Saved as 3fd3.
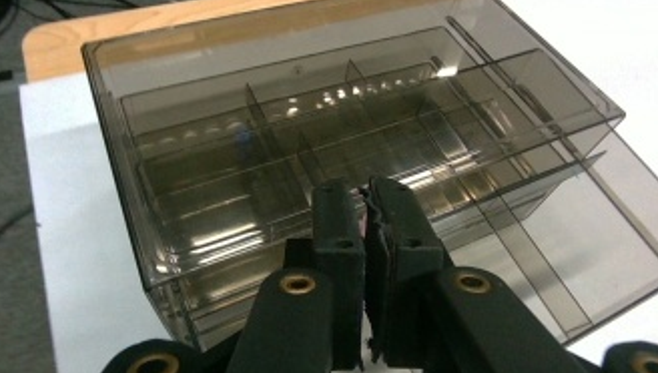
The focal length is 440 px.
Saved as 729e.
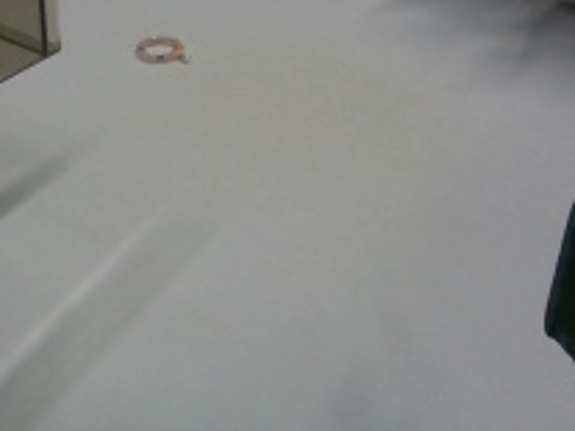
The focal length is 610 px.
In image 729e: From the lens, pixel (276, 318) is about 19.6 cm away.
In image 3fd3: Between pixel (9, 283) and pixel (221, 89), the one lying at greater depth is pixel (9, 283).
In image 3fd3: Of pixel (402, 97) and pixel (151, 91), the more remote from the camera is pixel (402, 97).
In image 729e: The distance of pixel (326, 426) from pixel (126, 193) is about 11.6 cm.
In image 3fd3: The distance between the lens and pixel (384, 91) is 30.3 cm.
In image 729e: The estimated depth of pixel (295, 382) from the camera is 17.9 cm.
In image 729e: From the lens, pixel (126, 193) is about 23.0 cm away.
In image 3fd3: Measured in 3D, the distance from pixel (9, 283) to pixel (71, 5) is 93.1 cm.
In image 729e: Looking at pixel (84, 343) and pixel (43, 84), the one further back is pixel (43, 84).
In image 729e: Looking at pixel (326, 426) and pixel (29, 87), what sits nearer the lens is pixel (326, 426).
